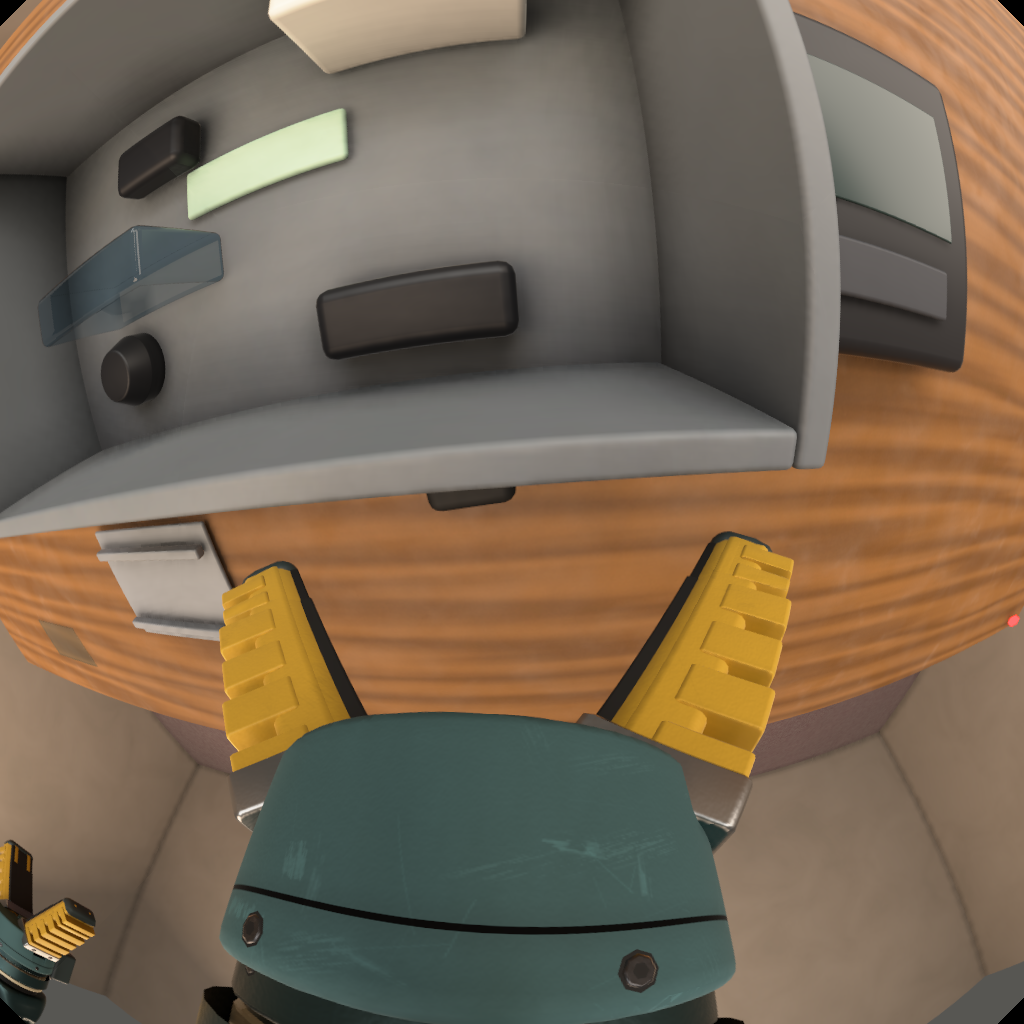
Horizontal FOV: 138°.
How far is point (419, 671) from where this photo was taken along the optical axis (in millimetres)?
266

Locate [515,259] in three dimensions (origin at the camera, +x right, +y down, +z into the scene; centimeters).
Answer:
(0.1, -10.2, 15.2)

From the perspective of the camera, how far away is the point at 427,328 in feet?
0.476

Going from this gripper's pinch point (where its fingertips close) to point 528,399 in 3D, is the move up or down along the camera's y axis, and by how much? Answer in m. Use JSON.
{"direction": "up", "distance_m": 0.054}

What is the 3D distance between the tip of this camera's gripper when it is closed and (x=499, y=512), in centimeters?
9.8

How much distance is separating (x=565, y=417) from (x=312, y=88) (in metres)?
0.199

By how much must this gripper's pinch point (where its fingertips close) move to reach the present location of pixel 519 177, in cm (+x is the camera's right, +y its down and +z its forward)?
(0.6, -15.8, 1.9)

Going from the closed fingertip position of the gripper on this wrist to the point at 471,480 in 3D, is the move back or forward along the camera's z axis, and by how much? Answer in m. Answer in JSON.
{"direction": "back", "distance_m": 0.032}

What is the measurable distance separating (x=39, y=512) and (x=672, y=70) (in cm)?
28.1

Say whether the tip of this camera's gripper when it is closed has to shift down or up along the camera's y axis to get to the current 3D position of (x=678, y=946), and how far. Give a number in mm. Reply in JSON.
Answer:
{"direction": "down", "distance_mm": 16}

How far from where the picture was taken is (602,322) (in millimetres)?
163

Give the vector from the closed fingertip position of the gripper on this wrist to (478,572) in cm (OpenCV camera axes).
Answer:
(-1.5, 0.9, 11.2)

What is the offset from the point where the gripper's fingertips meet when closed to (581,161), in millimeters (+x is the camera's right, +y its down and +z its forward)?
(32, -166, 15)

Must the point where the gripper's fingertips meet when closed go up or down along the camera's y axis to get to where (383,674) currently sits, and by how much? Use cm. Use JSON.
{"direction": "down", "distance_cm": 8.8}

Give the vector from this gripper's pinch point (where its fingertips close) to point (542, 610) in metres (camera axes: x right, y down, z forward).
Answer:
(0.021, 0.033, 0.123)

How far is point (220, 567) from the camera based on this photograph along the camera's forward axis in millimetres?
226

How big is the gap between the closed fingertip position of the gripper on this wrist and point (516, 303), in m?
0.104

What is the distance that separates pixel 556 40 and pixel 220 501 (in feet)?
0.721

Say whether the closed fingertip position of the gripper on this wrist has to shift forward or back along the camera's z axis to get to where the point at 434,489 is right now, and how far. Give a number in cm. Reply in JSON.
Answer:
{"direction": "back", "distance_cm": 3.1}

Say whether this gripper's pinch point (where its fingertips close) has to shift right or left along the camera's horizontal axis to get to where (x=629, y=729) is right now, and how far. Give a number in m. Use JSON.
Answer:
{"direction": "right", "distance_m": 0.021}
